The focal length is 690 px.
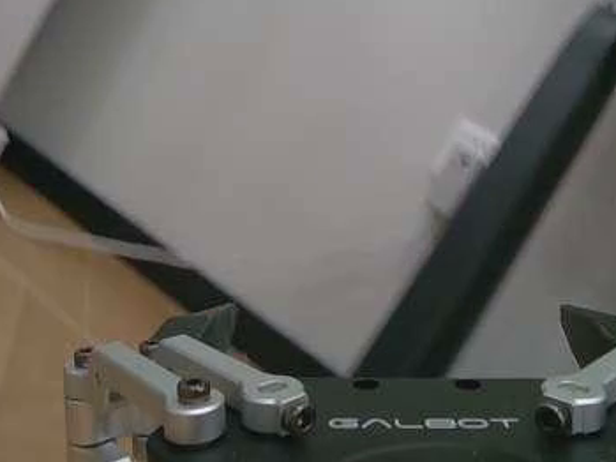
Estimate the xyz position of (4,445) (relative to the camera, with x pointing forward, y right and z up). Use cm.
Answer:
(58.8, -24.0, -16.9)

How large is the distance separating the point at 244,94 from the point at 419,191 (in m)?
0.311

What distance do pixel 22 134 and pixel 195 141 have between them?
0.344m

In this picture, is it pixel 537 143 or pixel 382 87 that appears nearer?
pixel 537 143

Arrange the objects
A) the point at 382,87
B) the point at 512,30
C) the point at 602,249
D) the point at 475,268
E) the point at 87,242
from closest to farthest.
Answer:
1. the point at 475,268
2. the point at 602,249
3. the point at 512,30
4. the point at 382,87
5. the point at 87,242

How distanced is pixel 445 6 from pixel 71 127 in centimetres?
64.5

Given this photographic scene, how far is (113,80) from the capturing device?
1138mm

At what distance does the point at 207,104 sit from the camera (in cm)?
106.2

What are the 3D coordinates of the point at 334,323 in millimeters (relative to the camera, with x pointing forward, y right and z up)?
(956, 37, -124)

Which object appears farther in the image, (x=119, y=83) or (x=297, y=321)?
(x=119, y=83)

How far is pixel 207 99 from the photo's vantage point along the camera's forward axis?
1.063 m

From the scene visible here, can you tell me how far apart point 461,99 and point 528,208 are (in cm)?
23.1

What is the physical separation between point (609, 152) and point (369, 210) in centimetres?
32.0

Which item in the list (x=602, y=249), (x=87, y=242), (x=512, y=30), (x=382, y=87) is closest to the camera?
(x=602, y=249)

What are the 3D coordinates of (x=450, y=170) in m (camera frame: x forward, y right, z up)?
(0.868, 0.182, 0.078)

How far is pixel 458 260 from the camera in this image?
60.2cm

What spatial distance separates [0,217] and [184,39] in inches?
14.80

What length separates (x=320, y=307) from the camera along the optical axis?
96.6 centimetres

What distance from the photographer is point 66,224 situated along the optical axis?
1.113m

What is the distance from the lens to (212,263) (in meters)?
1.040

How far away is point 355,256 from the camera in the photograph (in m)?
0.950

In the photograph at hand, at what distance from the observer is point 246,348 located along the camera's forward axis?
3.272 feet

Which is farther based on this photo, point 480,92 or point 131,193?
point 131,193
